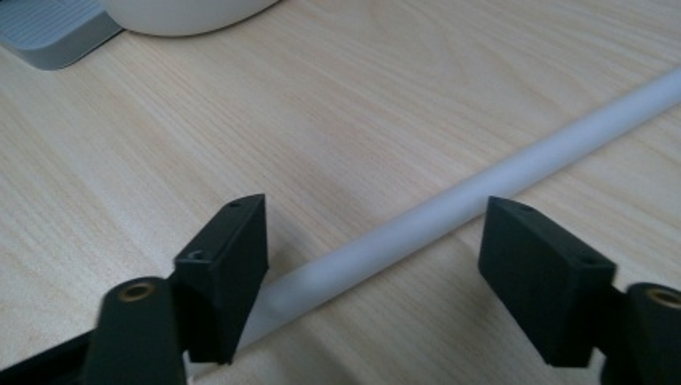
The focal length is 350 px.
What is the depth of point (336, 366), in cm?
9.3
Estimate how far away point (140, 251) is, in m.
0.107
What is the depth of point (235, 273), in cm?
6.8
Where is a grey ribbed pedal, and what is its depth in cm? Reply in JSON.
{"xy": [53, 29], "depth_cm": 13.9}
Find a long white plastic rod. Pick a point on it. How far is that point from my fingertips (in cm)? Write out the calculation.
Where the fingertips would meet: pixel (367, 212), depth ≈ 11.2 cm
Long white plastic rod: pixel (313, 284), depth ≈ 9.6 cm
Forward = object depth - fingertip depth = 9.6 - 11.2 = -1.6 cm
Right of the fingertips ≈ -1.6 cm
Down from the fingertips ≈ 1.9 cm
Total distance = √(forward² + right² + down²) = √((-1.6)² + (-1.6)² + 1.9²) = 3.0 cm
